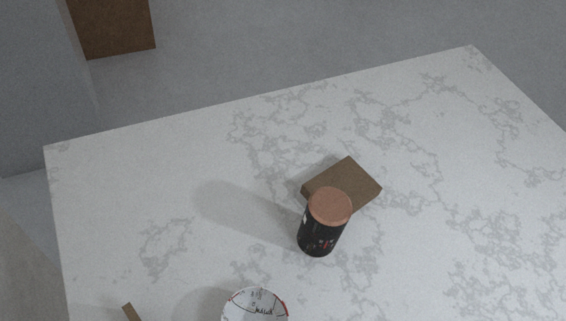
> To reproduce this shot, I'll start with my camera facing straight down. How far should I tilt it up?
~37 deg
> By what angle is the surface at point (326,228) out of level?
~89 deg
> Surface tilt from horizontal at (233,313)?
~52 deg
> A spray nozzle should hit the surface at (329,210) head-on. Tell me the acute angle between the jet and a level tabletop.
~90 deg
